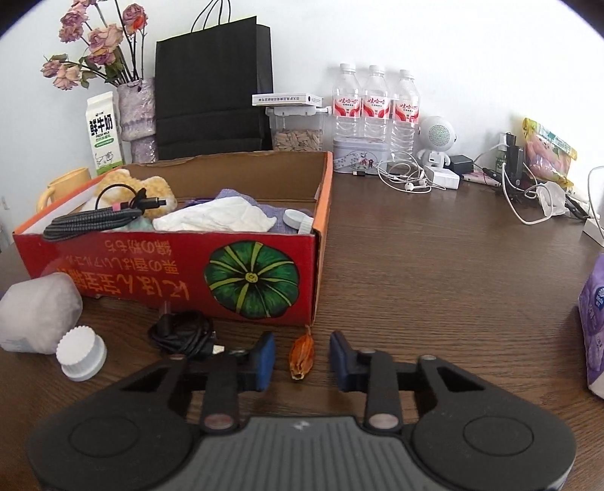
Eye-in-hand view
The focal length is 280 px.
Prompt: I'm curious how wide the small dried orange bud is. Use a full sentence.
Response: Width-wise, the small dried orange bud comes in at 1.5 cm.

Prompt: which one is more distant the small dried orange bud or the wooden table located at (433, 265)
Use a full sentence.
Response: In terms of distance to the camera, between the small dried orange bud and the wooden table the larger belongs to the wooden table.

